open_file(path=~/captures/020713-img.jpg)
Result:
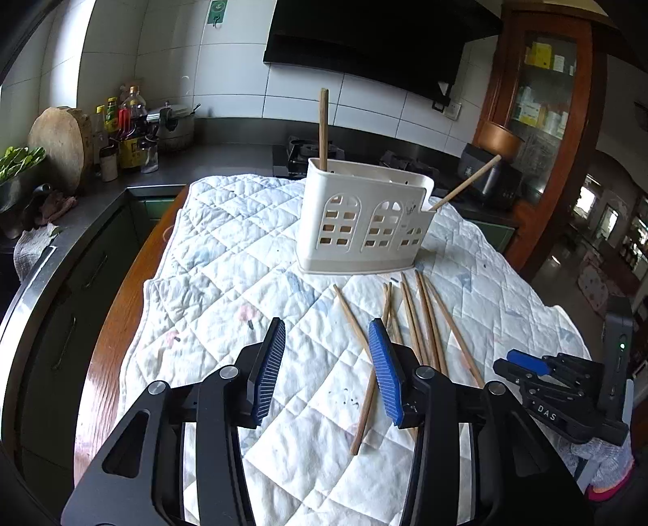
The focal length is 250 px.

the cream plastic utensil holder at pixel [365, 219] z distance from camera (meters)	0.31
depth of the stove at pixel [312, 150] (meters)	0.83
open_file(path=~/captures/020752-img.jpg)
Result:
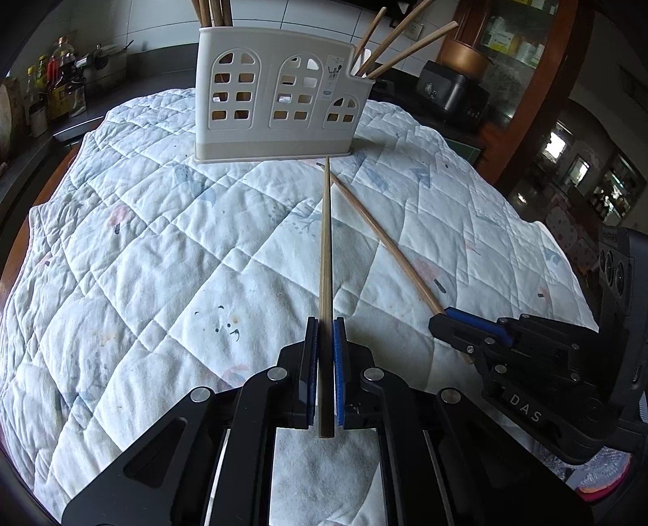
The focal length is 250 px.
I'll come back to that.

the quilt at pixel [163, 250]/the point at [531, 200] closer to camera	quilt at pixel [163, 250]
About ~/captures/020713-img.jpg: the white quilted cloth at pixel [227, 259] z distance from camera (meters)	0.34
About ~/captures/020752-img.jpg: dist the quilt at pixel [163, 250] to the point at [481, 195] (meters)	0.44
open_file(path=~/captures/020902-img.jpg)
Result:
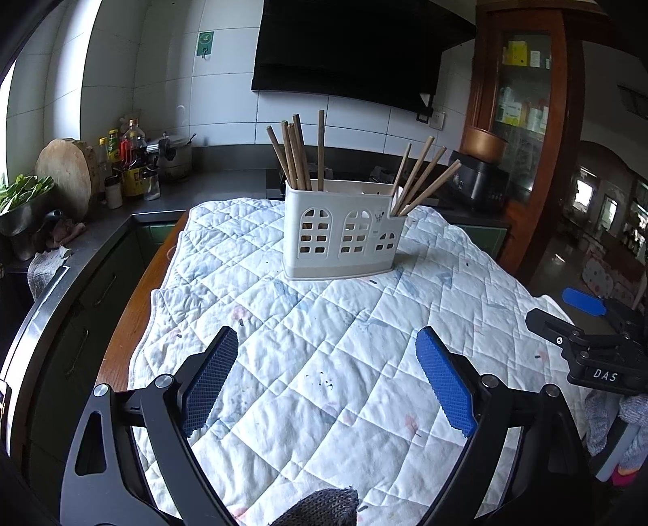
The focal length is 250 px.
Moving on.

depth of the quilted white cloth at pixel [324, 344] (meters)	0.29
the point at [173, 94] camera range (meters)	0.80
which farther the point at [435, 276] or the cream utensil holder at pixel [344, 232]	point at [435, 276]
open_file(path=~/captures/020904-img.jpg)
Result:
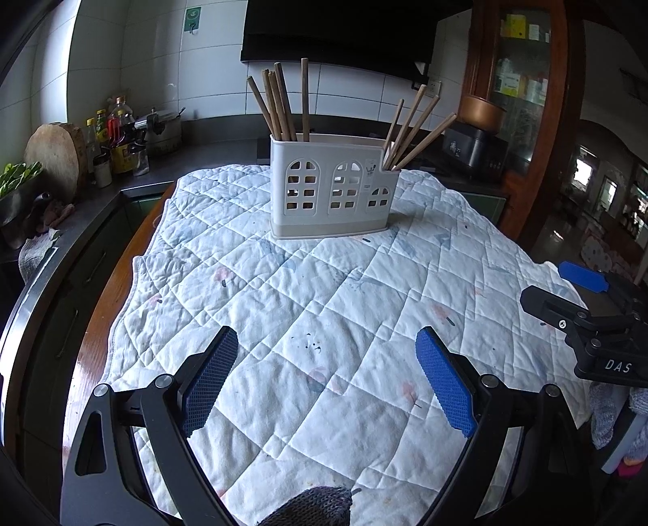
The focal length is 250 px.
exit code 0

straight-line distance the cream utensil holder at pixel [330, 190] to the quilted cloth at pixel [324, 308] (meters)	0.16
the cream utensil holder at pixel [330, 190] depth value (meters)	0.33
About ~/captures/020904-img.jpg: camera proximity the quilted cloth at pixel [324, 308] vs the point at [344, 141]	quilted cloth at pixel [324, 308]
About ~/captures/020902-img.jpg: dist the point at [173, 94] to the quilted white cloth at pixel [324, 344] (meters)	1.24
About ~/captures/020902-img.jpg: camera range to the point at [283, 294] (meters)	0.36
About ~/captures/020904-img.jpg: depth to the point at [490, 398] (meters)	0.06
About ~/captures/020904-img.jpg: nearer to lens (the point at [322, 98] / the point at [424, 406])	point at [424, 406]
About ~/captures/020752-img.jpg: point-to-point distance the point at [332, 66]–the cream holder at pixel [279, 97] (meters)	0.06
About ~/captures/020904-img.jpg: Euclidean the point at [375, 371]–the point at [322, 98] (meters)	1.18
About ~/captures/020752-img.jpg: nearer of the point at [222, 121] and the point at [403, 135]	point at [222, 121]
